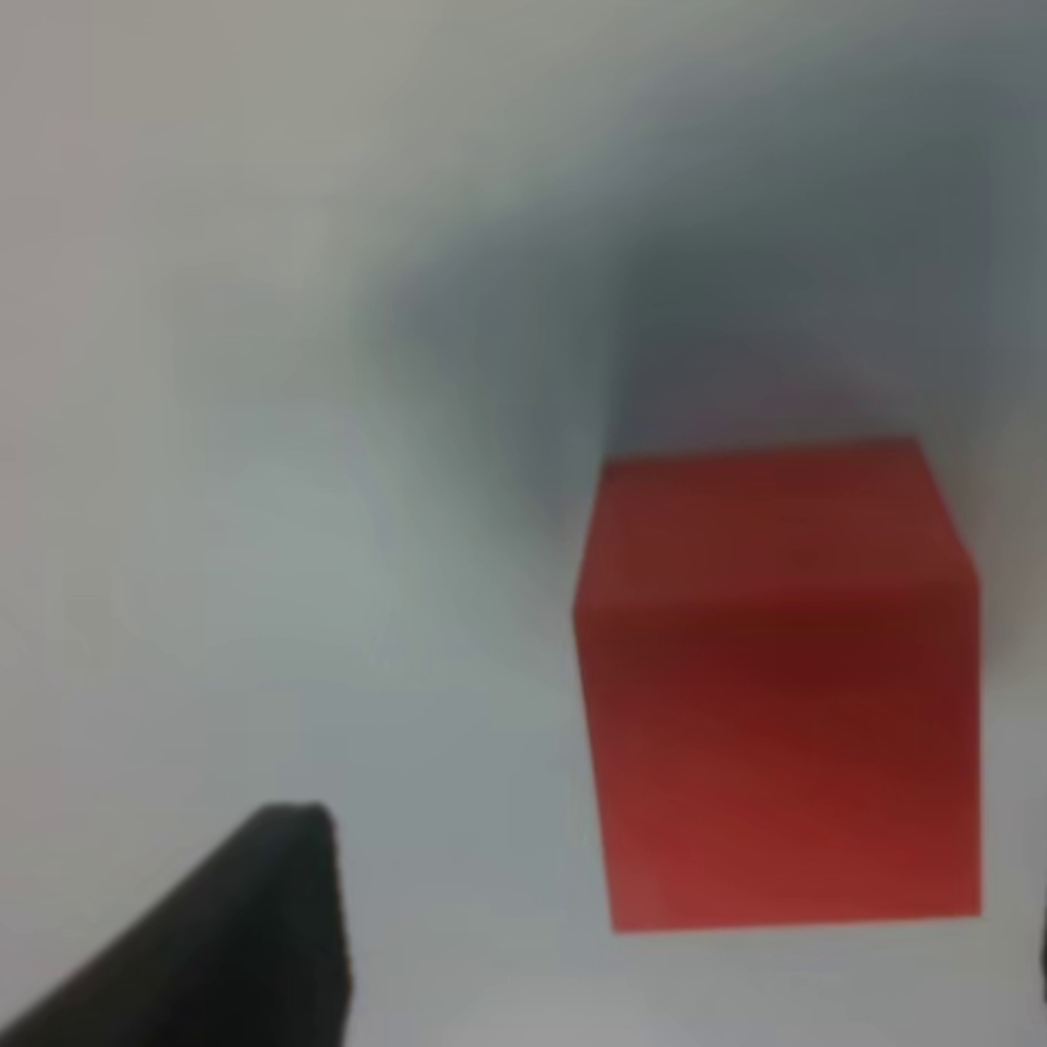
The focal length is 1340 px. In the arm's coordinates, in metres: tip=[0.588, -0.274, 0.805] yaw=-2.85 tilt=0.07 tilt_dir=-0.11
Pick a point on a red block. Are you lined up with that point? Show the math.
Red block: at (780, 691)
Spot straight below the gripper: (683, 770)
Offset right in the picture ~ 0.009 m
Offset up in the picture ~ 0.009 m
Picture right, in the arm's axes = (cos(yaw), sin(yaw)) = (cos(-2.85), sin(-2.85)) = (-0.958, -0.287)
Picture up, in the arm's axes = (-sin(yaw), cos(yaw)) = (0.287, -0.958)
Move = offset right * picture right + offset up * picture up = 0.009 * (-0.958, -0.287) + 0.009 * (0.287, -0.958) = (-0.006, -0.011) m
New position = tip + move = (0.588, -0.274) + (-0.006, -0.011) = (0.582, -0.285) m
Length of the move = sqrt((-0.006)**2 + (-0.011)**2) = 0.013 m
Lined up (within 0.02 m)? 0.013 < 0.02, so yes
